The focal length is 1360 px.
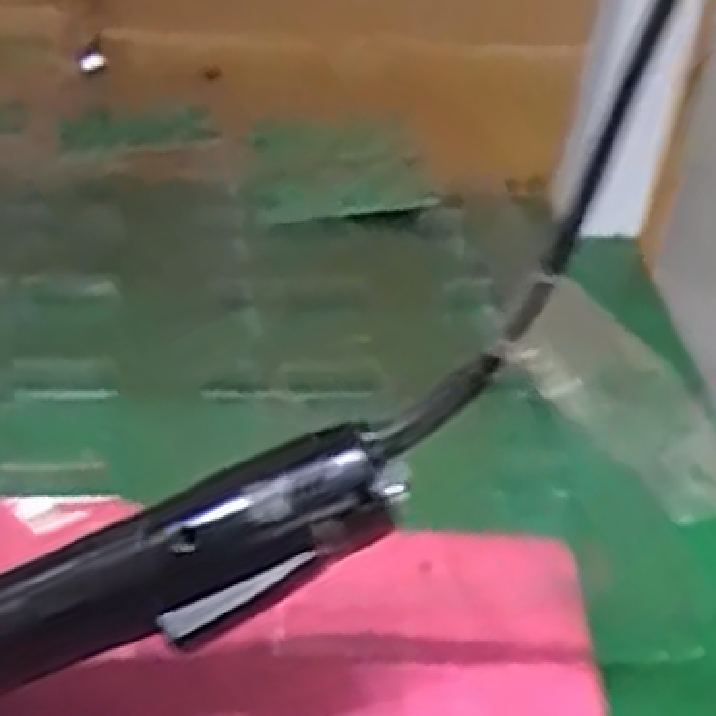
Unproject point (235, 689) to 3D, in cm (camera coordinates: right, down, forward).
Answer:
(-4.2, 11.4, 46.1)

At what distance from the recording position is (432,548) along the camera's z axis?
529 mm

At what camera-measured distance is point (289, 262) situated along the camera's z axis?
2.311 ft

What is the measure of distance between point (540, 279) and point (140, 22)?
0.82 metres

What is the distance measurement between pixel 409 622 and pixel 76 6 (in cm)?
84.6

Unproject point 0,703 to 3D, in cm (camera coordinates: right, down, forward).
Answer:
(-11.8, 11.4, 44.0)

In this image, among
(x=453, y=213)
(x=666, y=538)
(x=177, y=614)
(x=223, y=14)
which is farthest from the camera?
(x=223, y=14)

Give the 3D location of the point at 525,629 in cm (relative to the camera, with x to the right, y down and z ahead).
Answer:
(6.1, 9.9, 49.6)

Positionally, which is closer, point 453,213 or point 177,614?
point 177,614

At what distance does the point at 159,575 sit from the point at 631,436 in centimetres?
15.1

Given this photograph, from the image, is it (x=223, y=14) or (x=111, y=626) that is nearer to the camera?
(x=111, y=626)

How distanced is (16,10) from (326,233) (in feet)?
1.93

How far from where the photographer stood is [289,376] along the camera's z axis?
0.60m

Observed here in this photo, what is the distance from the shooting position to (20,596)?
40.9 centimetres

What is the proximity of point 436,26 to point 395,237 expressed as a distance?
1.835 feet

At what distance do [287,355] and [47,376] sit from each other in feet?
0.35

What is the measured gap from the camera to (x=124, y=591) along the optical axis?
0.41 m

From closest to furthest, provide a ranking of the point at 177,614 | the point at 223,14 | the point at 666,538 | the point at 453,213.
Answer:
1. the point at 177,614
2. the point at 666,538
3. the point at 453,213
4. the point at 223,14

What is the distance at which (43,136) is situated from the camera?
0.76 metres

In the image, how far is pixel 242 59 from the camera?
1.18 m

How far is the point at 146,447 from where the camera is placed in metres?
0.58

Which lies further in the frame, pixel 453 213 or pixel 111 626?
pixel 453 213

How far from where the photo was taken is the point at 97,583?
41.0 cm
